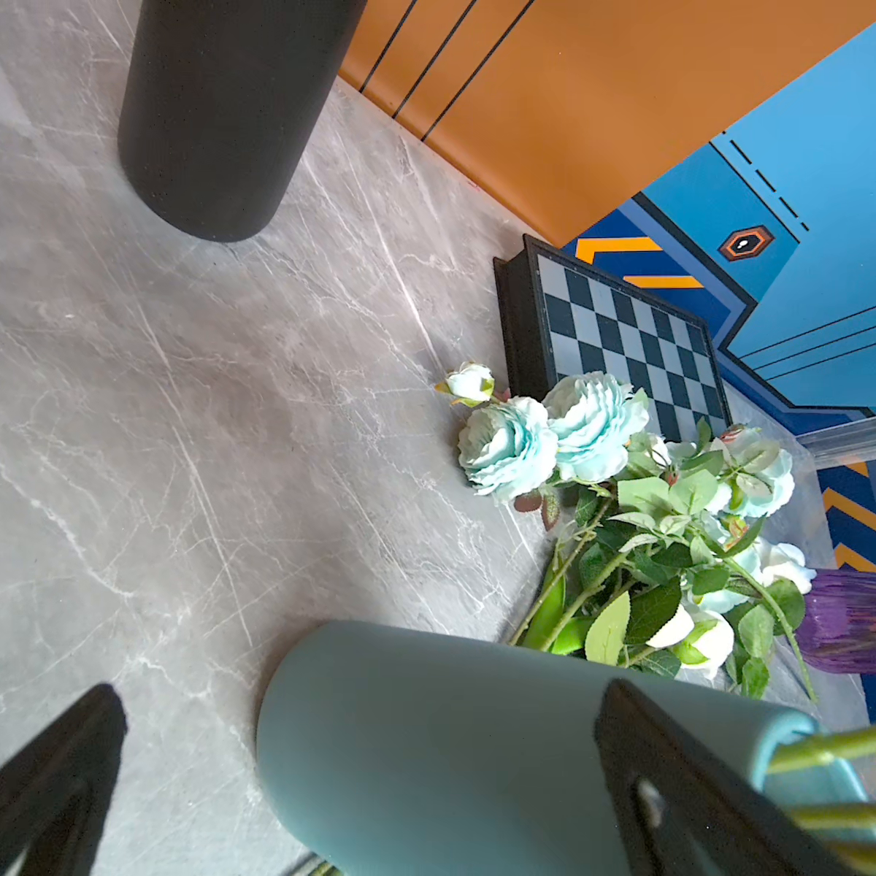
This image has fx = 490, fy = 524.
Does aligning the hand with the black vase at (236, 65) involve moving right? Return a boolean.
False
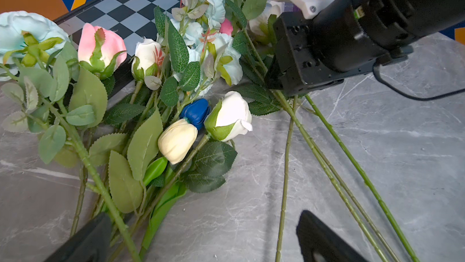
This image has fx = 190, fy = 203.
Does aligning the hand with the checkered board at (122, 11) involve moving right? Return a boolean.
False
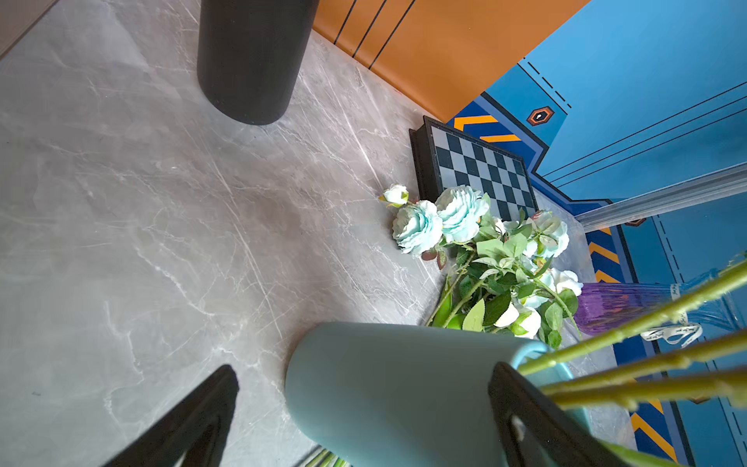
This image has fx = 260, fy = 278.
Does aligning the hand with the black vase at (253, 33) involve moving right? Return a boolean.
False
